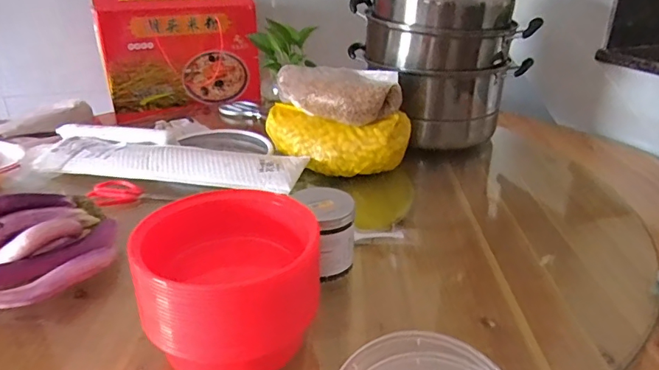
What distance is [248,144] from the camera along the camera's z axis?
98.2 cm

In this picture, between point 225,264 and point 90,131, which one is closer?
point 225,264

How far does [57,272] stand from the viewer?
1.886 feet

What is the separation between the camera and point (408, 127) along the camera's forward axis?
85.3cm

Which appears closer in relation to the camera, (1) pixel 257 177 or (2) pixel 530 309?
(2) pixel 530 309

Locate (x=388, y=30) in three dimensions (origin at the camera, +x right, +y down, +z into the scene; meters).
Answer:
(0.117, -0.305, 0.957)

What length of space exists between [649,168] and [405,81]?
1.733 feet

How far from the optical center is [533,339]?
53.9 centimetres

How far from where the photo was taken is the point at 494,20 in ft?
2.983

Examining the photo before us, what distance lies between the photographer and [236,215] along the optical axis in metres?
0.479

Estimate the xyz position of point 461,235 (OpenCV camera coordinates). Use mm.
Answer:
(201, 77, 735)

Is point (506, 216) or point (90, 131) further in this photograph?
point (90, 131)

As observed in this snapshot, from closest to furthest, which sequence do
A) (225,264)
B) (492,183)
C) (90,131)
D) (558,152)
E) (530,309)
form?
1. (225,264)
2. (530,309)
3. (90,131)
4. (558,152)
5. (492,183)

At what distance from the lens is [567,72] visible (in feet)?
4.069

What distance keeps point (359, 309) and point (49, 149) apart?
677 mm

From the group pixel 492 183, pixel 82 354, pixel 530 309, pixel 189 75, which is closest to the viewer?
pixel 82 354

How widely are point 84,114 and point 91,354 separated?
74.7cm

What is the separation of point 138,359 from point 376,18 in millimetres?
755

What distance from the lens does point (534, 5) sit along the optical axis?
129.7 cm

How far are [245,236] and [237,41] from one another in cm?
90.9

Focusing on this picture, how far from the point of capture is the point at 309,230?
0.478 metres

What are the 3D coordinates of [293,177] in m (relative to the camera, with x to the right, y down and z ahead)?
(-0.058, -0.011, 0.784)

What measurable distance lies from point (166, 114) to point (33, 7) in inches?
19.98
